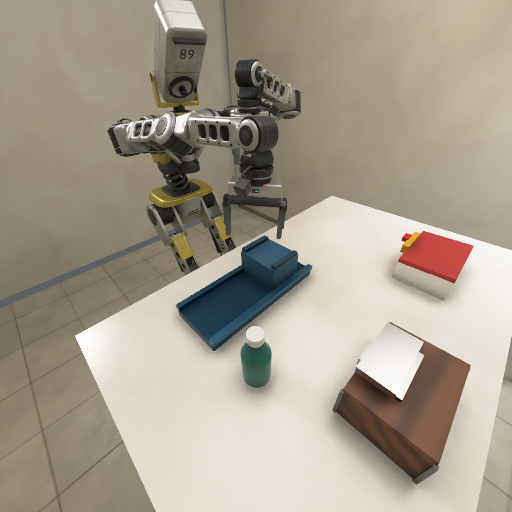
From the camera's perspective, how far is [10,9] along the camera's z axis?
4.221 ft

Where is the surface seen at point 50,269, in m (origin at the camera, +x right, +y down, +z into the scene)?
(-1.607, 0.106, 1.908)

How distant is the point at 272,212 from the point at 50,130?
1832mm

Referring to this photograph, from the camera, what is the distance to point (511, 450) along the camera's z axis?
1.014 meters

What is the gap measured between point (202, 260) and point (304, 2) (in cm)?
188.4

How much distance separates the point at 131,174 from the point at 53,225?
0.686 m

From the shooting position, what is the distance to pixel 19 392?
1240mm

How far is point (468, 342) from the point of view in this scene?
0.528m

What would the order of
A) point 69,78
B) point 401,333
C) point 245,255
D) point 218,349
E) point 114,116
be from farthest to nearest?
point 114,116
point 69,78
point 245,255
point 218,349
point 401,333

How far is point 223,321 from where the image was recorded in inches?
21.96

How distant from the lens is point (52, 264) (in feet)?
6.246

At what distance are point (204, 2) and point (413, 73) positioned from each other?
169.8 centimetres

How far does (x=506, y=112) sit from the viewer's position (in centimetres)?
113.6

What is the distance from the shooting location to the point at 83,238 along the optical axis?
1.982 metres

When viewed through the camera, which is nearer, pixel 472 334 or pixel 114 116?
pixel 472 334

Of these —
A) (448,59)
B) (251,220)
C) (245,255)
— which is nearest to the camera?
(245,255)

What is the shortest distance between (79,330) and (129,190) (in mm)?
1162

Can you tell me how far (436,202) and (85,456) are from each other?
7.240 feet

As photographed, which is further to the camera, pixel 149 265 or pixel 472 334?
pixel 149 265

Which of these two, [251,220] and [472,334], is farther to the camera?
[251,220]

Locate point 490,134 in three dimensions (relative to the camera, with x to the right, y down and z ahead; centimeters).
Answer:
(115.6, -59.9, 120.3)

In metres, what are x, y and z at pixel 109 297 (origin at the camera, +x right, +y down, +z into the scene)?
(-1.060, 0.300, 1.765)

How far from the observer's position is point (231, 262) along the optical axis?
0.769 meters
